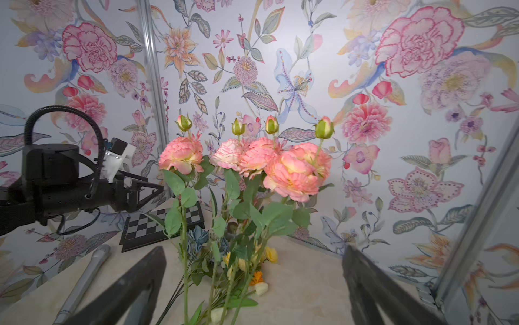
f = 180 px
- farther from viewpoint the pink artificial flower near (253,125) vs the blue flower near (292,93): pink artificial flower
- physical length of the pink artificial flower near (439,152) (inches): 2.6
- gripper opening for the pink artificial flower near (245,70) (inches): 3.9
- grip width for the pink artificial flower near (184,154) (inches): 2.5
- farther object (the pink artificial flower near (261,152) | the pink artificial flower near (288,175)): pink artificial flower near (261,152)
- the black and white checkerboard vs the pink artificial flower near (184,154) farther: black and white checkerboard
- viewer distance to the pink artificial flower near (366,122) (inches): 21.9
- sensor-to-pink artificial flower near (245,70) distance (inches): 26.4
